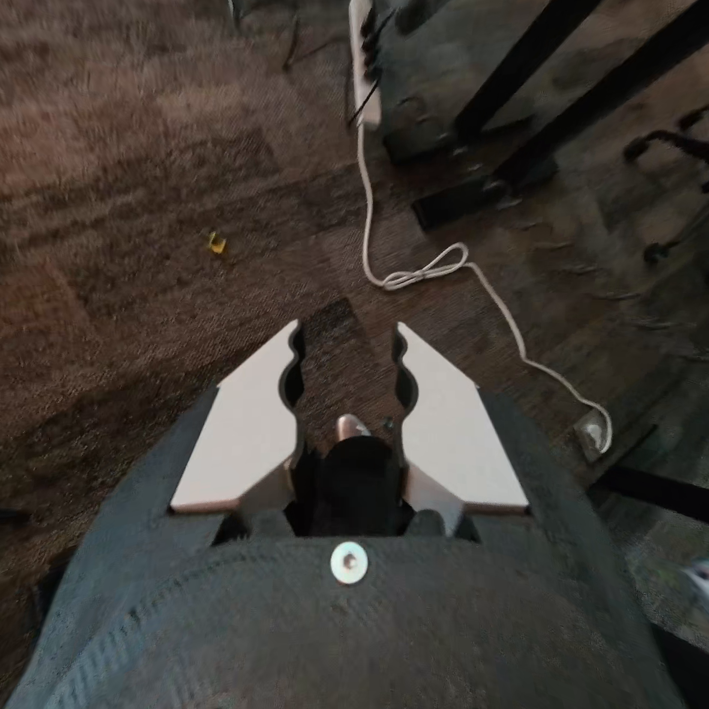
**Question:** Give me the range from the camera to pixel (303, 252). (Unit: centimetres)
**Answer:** Roughly 73.4 centimetres

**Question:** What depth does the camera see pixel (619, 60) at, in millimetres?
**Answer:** Roughly 1159 millimetres

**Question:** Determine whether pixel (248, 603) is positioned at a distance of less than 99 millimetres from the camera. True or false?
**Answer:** True

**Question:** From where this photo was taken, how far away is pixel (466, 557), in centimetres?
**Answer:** Roughly 5.1 centimetres

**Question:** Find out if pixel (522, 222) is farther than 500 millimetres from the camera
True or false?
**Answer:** True

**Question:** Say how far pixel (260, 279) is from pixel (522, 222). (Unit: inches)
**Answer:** Roughly 32.7 inches

